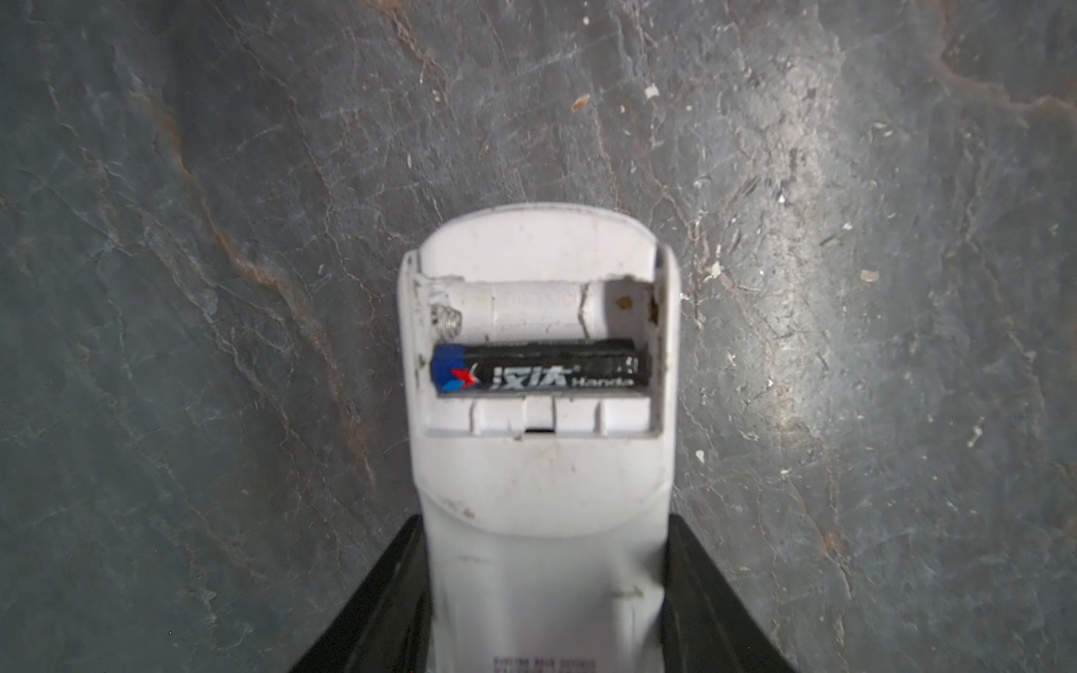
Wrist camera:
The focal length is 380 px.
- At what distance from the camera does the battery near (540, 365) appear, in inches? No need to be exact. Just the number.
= 3
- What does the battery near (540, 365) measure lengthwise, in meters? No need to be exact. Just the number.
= 0.05
